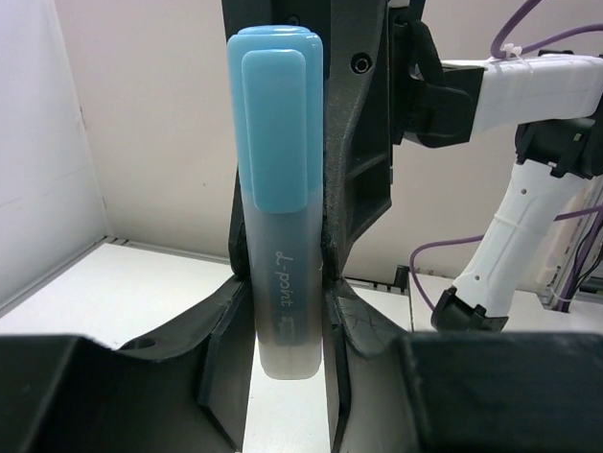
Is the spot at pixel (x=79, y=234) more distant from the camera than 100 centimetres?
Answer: no
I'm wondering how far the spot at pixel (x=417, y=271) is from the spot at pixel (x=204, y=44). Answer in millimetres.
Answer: Looks like 650 millimetres.
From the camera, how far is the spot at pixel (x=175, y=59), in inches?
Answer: 28.7 inches, roughly.
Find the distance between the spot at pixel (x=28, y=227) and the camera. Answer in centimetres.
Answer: Depth: 72.9 centimetres.
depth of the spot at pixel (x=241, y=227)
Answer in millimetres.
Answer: Looks like 123 millimetres.
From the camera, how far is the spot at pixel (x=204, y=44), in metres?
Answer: Around 0.709 metres.
